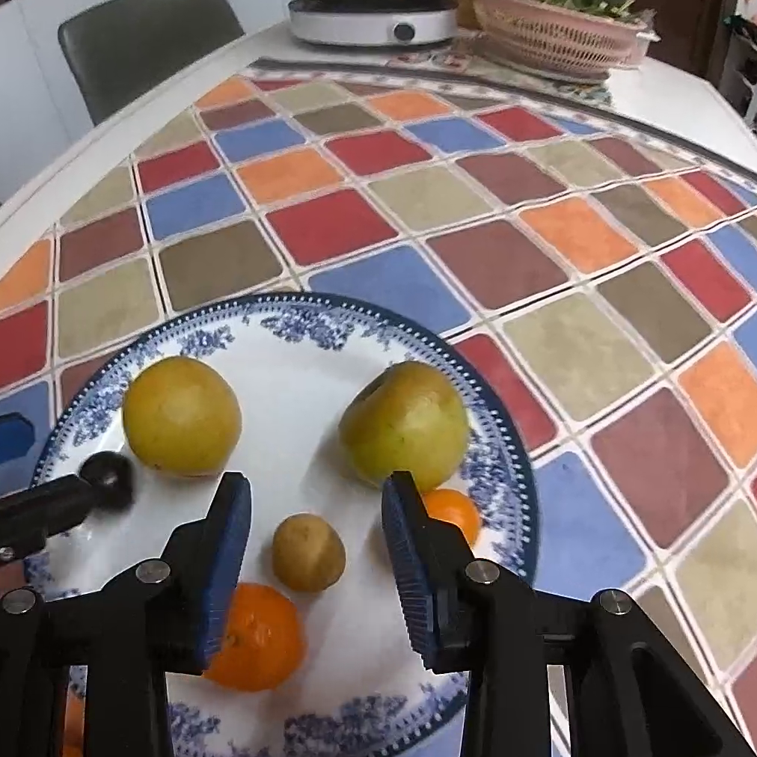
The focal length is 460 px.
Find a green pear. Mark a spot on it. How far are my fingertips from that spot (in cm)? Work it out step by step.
Where the fingertips would meet: pixel (320, 488), depth ≈ 12.9 cm
Green pear: pixel (402, 423), depth ≈ 15.1 cm
Ahead = object depth − fingertip depth = 15.1 − 12.9 = 2.2 cm
Right of the fingertips ≈ 2.7 cm
Down from the fingertips ≈ -1.6 cm
Straight-line distance = √(ahead² + right² + down²) = √(2.2² + 2.7² + (-1.6)²) = 3.8 cm
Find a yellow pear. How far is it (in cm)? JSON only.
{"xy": [181, 416], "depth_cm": 16.3}
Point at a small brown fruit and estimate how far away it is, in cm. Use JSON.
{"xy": [309, 550], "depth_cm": 14.3}
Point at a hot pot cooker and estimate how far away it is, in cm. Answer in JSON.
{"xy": [372, 7], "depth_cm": 46.3}
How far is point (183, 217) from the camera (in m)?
0.310
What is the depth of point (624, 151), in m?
0.335
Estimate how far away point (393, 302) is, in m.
0.242
